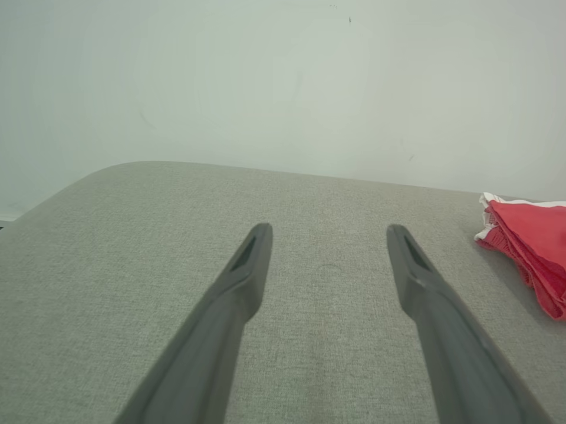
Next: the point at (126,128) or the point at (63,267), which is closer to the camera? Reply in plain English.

Going with the point at (63,267).

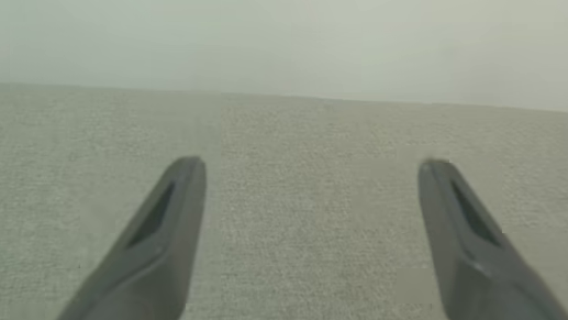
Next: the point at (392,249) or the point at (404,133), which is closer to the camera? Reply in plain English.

Going with the point at (392,249).

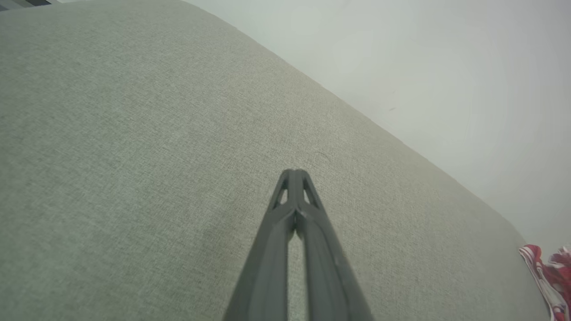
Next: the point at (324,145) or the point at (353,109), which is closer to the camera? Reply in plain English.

Going with the point at (324,145).

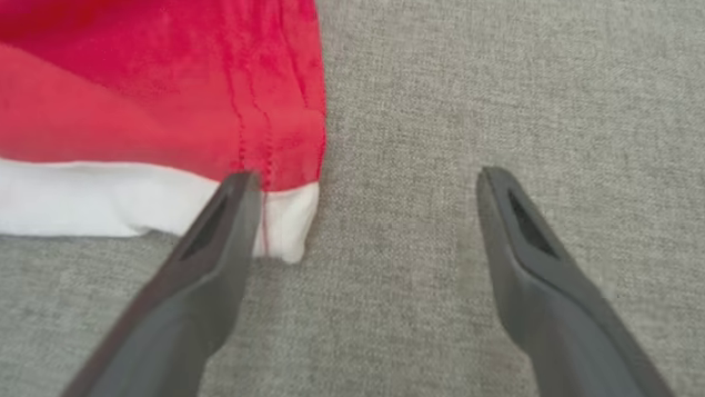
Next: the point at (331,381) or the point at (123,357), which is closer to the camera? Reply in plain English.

Going with the point at (123,357).

